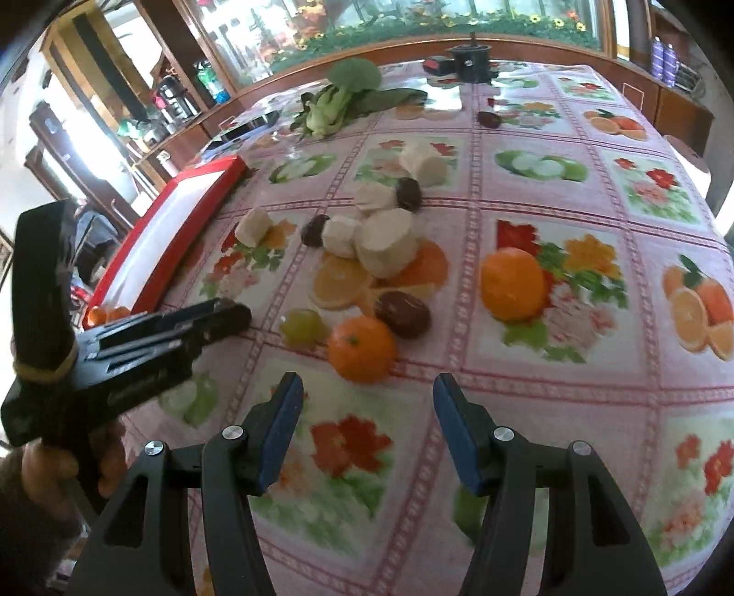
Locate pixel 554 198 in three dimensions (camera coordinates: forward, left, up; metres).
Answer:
(0.161, -0.139, 0.079)

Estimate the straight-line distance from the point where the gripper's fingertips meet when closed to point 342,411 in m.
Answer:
0.02

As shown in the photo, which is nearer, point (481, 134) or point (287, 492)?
point (287, 492)

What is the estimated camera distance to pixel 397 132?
258 millimetres

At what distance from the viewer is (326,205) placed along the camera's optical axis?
0.737 feet

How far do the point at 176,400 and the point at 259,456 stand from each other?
6.21 inches

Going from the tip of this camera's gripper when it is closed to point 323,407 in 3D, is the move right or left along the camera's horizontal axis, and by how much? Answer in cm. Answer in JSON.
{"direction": "left", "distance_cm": 2.3}

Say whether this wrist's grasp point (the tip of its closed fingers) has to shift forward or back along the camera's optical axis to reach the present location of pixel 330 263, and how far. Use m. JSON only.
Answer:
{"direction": "forward", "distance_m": 0.062}

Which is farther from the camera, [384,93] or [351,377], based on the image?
[384,93]

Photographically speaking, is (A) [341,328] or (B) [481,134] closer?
(A) [341,328]

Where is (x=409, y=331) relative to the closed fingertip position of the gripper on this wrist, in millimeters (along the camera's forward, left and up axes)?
(8, -21, 24)

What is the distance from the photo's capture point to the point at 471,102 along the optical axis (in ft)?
0.87

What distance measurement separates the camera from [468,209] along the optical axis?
17.9cm

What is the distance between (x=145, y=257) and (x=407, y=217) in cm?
37.4

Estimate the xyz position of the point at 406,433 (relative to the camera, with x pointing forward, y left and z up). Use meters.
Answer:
(0.124, -0.020, -0.061)

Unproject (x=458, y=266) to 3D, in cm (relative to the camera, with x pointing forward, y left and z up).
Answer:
(16.1, -5.6, 2.3)

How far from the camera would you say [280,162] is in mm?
301

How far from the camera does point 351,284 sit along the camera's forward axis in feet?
0.58

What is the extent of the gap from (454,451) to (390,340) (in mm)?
60

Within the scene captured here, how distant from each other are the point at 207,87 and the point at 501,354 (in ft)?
5.58

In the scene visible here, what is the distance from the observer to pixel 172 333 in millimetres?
123

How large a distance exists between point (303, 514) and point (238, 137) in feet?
1.79

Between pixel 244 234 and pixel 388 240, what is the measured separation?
13.1cm

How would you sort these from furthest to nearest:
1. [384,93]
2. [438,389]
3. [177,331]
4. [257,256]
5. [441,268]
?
[384,93], [257,256], [441,268], [177,331], [438,389]

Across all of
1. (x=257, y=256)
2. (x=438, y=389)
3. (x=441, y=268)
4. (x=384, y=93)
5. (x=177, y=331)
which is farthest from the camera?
(x=384, y=93)

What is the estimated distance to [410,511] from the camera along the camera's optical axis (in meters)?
0.10

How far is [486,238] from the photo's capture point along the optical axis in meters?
0.16
